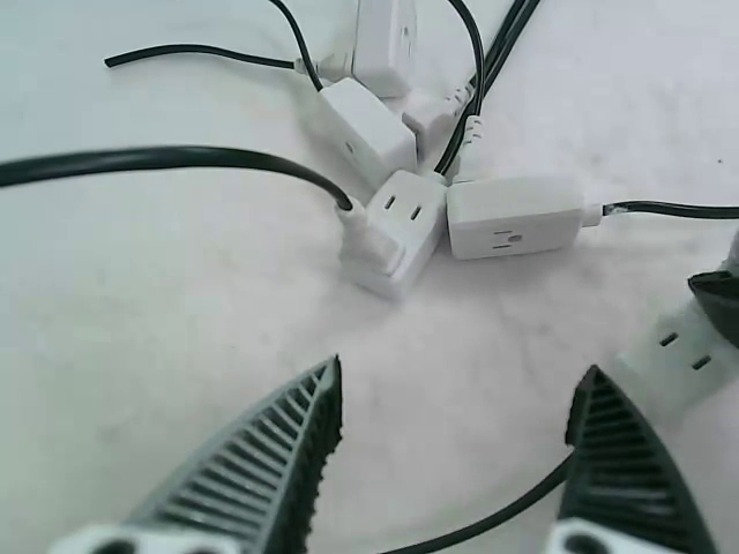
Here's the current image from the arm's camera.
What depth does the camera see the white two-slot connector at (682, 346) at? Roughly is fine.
approx. 16 cm
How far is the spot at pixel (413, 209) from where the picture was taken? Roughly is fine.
approx. 21 cm
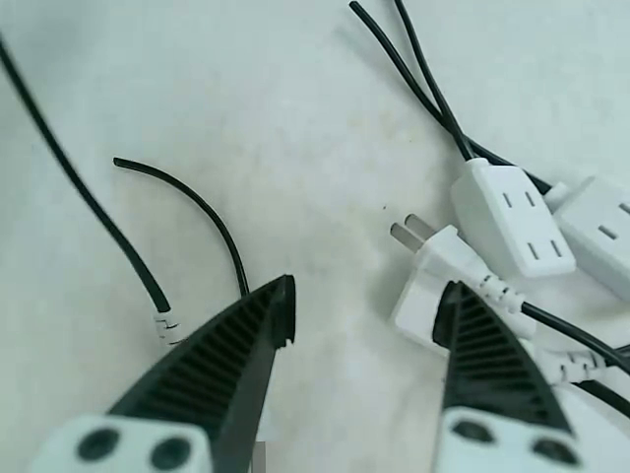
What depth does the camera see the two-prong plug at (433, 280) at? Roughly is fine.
approx. 17 cm
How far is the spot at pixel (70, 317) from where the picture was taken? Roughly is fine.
approx. 21 cm
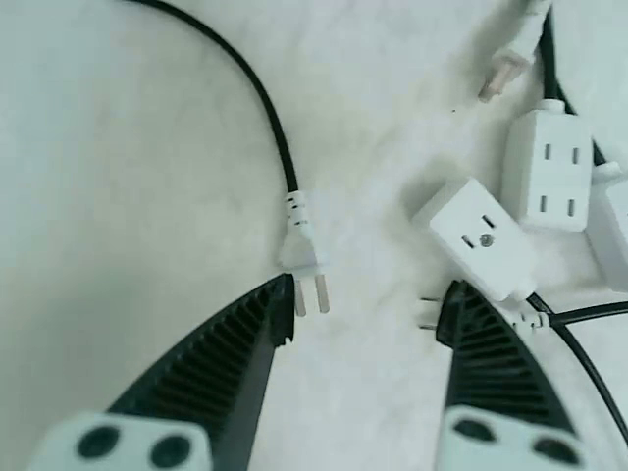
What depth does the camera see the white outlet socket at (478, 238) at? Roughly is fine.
approx. 18 cm
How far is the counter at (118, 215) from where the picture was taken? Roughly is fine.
approx. 19 cm
